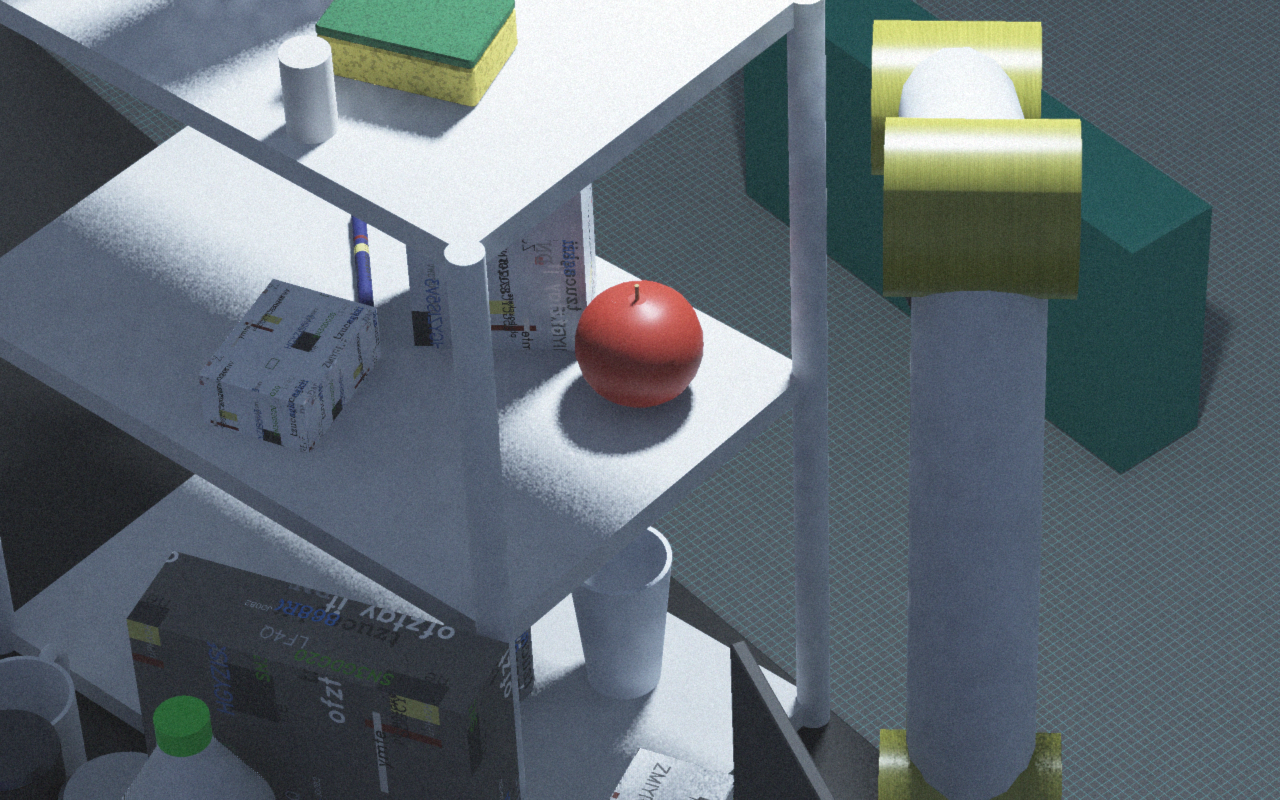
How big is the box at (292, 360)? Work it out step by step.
Actual span ≈ 10.0 cm
Edges: (240, 433), (339, 297)
Span in the image = sqrt((339 - 240)^2 + (433 - 297)^2) = 168 px
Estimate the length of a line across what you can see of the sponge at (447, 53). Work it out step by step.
Actual span ≈ 9.5 cm
Edges: (331, 53), (511, 53)
Span in the image = 511 - 331 = 180 px
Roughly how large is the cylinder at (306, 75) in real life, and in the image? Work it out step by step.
Actual span ≈ 5.6 cm
Edges: (302, 36), (314, 143)
Span in the image = sqrt((314 - 302)^2 + (143 - 36)^2) = 108 px
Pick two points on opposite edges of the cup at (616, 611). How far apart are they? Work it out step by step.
Actual span ≈ 5.7 cm
Edges: (574, 607), (665, 616)
Span in the image = sqrt((665 - 574)^2 + (616 - 607)^2) = 91 px
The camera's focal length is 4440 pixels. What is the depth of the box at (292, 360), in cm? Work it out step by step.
Depth = focal length * actual span / span in the image = 4440 * 10.0 / 168 = 264.3 cm
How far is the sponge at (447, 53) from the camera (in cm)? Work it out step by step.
Depth = focal length * actual span / span in the image = 4440 * 9.5 / 180 = 234.3 cm
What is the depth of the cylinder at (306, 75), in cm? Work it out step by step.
Depth = focal length * actual span / span in the image = 4440 * 5.6 / 108 = 230.2 cm
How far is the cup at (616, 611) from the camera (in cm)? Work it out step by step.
Depth = focal length * actual span / span in the image = 4440 * 5.7 / 91 = 278.1 cm
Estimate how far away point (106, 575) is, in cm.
286.4
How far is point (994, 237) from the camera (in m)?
2.257
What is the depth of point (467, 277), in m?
2.242
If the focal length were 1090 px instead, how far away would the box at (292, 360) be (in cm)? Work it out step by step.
Depth = focal length * actual span / span in the image = 1090 * 10.0 / 168 = 64.9 cm
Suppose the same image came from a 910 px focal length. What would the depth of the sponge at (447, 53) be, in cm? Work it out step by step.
Depth = focal length * actual span / span in the image = 910 * 9.5 / 180 = 48.0 cm
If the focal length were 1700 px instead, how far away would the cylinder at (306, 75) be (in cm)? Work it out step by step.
Depth = focal length * actual span / span in the image = 1700 * 5.6 / 108 = 88.1 cm
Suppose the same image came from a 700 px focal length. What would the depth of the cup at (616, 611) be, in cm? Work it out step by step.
Depth = focal length * actual span / span in the image = 700 * 5.7 / 91 = 43.8 cm
